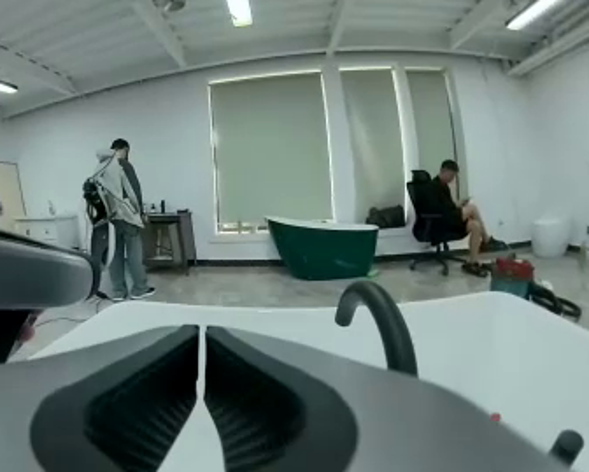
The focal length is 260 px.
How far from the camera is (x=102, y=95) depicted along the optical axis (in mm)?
3212

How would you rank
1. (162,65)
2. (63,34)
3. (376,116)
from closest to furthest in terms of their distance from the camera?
(63,34) < (162,65) < (376,116)

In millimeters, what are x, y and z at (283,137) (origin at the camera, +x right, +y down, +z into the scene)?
(-118, -1456, 3862)

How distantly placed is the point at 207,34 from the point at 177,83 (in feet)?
3.271

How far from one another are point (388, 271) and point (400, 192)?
1251 mm

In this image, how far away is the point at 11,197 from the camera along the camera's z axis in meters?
3.049

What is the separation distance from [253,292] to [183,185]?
1968mm

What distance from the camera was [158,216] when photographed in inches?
127.24

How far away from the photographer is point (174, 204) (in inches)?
147.08

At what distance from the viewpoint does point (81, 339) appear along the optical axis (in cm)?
68.2

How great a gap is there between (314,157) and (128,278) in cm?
305.9

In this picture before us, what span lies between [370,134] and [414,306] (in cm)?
344.3

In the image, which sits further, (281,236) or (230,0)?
(281,236)

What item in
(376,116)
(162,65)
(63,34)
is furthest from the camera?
(376,116)

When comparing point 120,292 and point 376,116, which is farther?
point 376,116

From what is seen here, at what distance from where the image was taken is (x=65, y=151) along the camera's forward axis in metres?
3.297

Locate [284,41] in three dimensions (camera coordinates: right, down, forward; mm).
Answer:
(40, -2703, 3224)

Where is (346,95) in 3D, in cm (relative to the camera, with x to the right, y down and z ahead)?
(88.2, -205.6, 381.7)

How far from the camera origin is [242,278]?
3.481 metres

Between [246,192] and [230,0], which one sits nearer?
[230,0]

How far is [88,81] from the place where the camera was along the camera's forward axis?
2932 mm

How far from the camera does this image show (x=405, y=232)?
4046 millimetres

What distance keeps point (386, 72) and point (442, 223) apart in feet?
7.789
